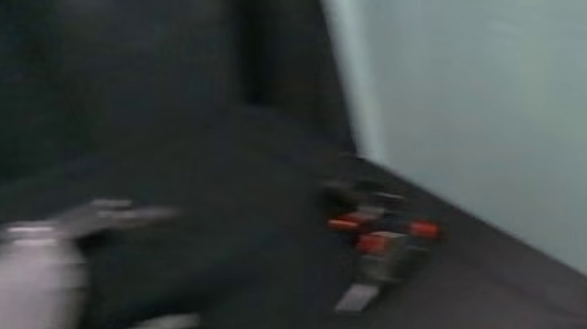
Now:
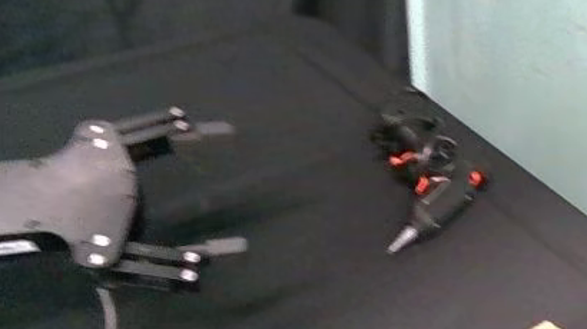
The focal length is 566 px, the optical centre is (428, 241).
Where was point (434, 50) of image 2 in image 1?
[383, 121]
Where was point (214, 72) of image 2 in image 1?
[163, 166]
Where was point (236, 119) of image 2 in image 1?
[186, 205]
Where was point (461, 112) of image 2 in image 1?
[417, 175]
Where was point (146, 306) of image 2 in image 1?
out of view
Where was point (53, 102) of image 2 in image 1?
[4, 215]
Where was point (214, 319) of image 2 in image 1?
out of view
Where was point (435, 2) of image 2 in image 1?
[377, 75]
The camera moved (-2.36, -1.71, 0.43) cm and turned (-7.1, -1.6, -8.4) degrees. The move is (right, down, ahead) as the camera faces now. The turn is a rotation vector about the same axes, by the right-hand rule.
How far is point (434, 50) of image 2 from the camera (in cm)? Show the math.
Match in image 1: (383, 121)
Lens distortion: small
Without the rotation = (383, 121) rotated by (7.1, 1.6, 8.4) degrees = (421, 41)
Disparity in x = 421 − 434 = -13 px
Pixels from centre = 421 − 428 = -7 px
Depth = (focal length × move right − pixels from centre × move ahead) / disparity = (566 × (-2.36) − (-7) × 0.43) / (-13) = (-1335.76 − (-3.01)) / (-13) = -1332.75 / (-13) = 102.5 cm
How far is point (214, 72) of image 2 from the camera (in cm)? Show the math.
Match in image 1: (163, 166)
Lens distortion: small
Without the rotation = (163, 166) rotated by (7.1, 1.6, 8.4) degrees = (194, 57)
Disparity in x = 194 − 214 = -20 px
Pixels from centre = 194 − 428 = -234 px
Depth = (focal length × move right − pixels from centre × move ahead) / disparity = (566 × (-2.36) − (-234) × 0.43) / (-20) = (-1335.76 − (-100.62)) / (-20) = -1235.14 / (-20) = 61.8 cm
